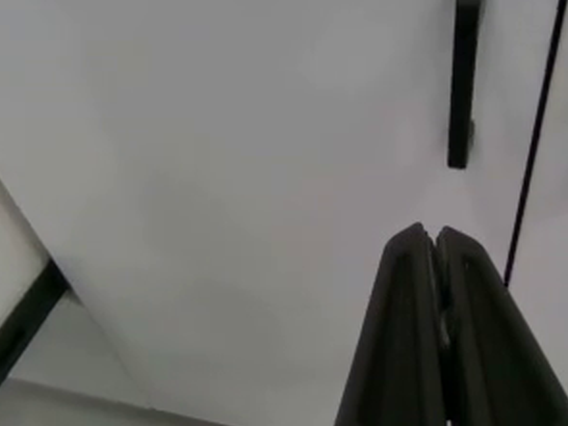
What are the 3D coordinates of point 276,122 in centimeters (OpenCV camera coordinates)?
(-0.3, -5.2, 37.9)

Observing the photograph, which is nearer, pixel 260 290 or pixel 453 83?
pixel 453 83

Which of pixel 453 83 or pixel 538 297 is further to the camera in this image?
pixel 538 297

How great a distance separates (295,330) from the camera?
54.6 centimetres

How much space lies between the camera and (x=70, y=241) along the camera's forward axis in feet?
1.84

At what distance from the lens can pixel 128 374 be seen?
2.441 feet

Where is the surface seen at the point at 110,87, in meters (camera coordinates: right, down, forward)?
(-0.102, -0.074, 0.408)

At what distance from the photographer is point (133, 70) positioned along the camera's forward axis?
0.39m

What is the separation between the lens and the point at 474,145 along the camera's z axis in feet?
1.11

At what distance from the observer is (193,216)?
1.564 ft

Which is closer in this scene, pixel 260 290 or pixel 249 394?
pixel 260 290

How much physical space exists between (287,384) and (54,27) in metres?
0.39

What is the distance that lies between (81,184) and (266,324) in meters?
0.19

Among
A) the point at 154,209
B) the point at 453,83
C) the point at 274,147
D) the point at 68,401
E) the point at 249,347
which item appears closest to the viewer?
the point at 453,83

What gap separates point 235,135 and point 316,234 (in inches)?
3.58

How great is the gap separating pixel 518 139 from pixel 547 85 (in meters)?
0.03

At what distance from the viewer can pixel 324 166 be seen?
1.283ft

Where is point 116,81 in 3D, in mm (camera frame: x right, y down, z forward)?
(-97, -77, 402)

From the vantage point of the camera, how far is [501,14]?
0.28m

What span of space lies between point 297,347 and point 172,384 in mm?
217

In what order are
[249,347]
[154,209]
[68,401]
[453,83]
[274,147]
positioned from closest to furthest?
[453,83] < [274,147] < [154,209] < [249,347] < [68,401]

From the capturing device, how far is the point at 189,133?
1.355ft

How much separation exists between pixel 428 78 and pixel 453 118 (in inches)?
1.09
